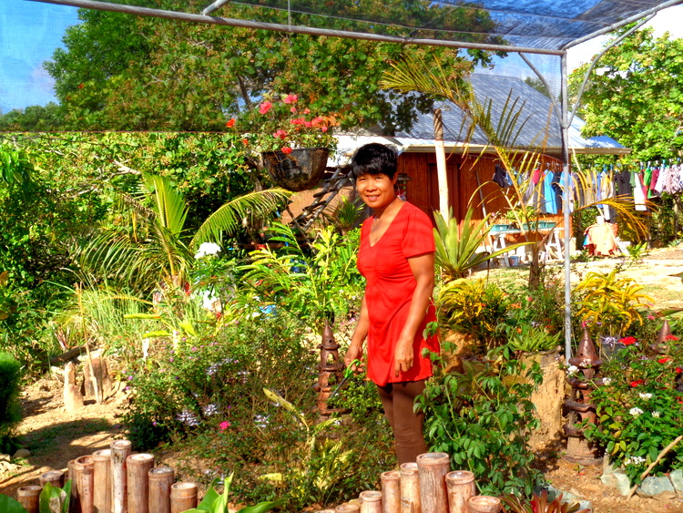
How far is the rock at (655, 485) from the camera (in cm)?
363.3
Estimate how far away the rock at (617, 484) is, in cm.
376.6
